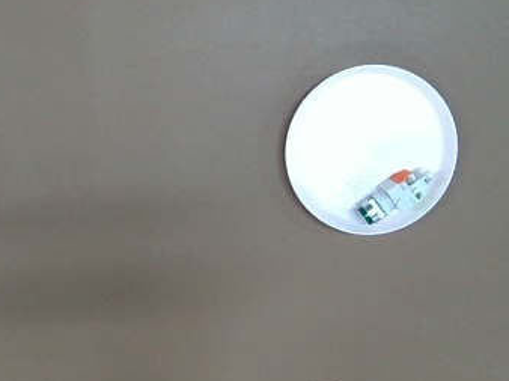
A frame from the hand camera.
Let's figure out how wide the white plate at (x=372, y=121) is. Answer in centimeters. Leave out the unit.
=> 18.5
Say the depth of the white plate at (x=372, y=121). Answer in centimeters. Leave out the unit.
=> 63.6
